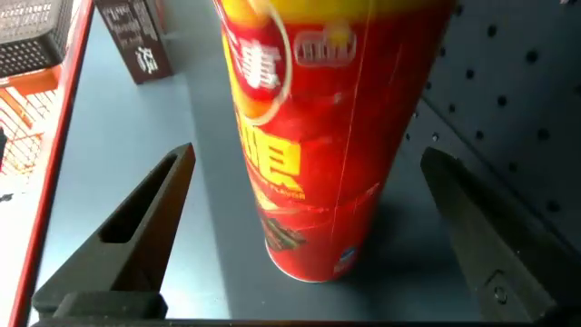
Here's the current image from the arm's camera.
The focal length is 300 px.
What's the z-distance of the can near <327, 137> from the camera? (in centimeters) 8.4cm
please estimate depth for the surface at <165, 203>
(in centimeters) 9.2cm
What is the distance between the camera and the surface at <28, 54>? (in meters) 0.545m
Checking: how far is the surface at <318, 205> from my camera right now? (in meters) 0.111m
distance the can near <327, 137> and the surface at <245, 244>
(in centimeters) 15.4cm
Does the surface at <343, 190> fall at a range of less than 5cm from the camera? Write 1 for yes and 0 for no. 0
